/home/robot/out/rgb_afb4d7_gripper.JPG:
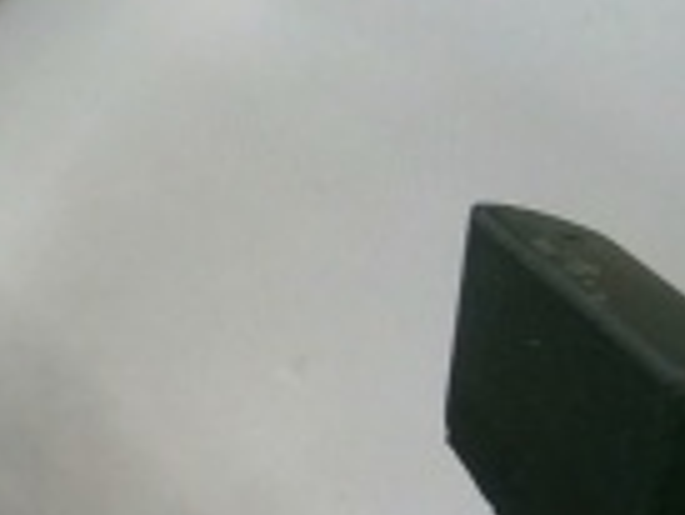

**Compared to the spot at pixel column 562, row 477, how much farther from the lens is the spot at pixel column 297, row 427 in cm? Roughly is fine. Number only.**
16

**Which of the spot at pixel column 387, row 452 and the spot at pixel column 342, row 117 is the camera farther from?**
spot at pixel column 342, row 117

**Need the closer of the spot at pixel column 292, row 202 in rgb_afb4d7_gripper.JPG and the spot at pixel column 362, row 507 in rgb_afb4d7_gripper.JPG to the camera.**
spot at pixel column 362, row 507 in rgb_afb4d7_gripper.JPG

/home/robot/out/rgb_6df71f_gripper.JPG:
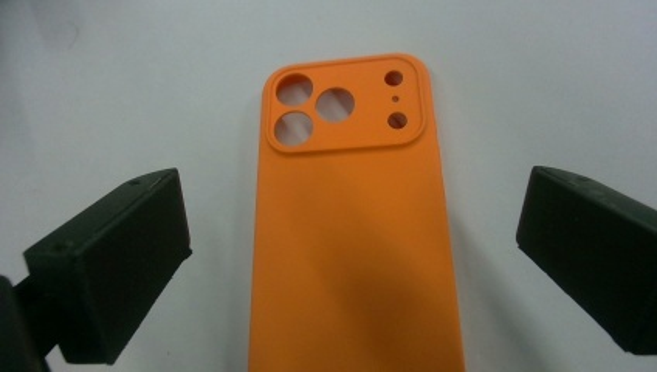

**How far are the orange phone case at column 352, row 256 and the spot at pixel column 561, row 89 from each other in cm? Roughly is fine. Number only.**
12

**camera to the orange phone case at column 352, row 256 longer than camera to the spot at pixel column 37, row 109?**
No

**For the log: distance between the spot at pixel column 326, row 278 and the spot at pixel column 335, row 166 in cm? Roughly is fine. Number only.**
4

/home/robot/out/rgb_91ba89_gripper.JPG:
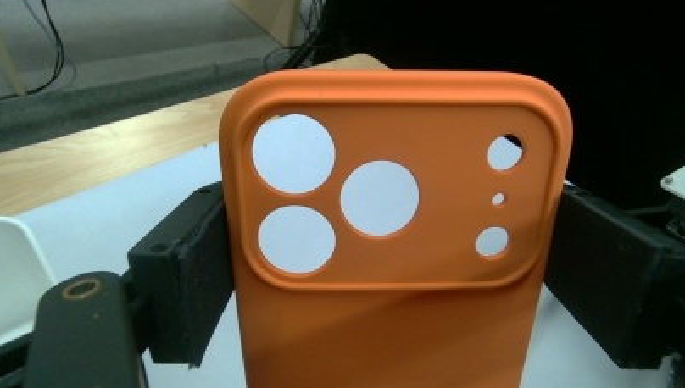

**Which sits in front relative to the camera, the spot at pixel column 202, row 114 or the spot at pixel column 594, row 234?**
spot at pixel column 594, row 234

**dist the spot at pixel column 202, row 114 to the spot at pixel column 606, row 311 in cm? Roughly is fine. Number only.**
49

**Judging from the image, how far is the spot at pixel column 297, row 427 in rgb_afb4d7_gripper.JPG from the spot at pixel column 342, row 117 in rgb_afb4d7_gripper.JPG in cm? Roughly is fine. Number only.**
9

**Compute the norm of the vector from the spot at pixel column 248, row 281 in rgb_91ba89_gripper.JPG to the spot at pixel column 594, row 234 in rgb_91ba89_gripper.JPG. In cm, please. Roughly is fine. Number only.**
7

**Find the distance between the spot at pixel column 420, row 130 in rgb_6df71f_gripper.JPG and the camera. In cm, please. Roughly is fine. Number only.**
13

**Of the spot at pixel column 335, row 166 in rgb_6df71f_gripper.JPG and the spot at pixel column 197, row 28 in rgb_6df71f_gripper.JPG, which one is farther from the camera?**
spot at pixel column 197, row 28 in rgb_6df71f_gripper.JPG

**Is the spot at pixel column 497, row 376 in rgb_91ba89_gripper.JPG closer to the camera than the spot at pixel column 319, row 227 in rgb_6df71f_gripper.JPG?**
Yes

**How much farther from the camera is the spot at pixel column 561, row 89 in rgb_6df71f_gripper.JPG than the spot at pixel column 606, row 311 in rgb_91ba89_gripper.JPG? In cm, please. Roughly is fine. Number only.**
8

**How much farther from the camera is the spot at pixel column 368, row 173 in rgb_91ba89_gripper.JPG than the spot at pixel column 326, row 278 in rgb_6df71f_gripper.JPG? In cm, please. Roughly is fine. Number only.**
33

